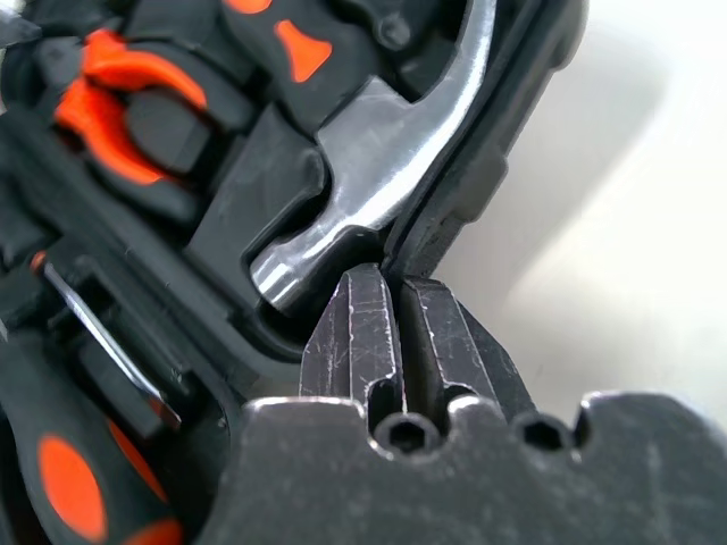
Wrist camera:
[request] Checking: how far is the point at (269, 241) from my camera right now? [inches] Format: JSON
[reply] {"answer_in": 4.1}
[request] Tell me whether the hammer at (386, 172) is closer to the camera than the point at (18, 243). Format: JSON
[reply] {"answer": true}
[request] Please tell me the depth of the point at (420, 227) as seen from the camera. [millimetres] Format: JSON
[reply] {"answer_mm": 90}
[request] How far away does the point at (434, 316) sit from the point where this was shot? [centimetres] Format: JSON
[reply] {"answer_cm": 7.0}
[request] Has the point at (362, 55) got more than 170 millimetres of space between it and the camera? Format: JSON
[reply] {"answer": false}
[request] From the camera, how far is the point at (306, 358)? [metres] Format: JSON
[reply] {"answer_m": 0.067}
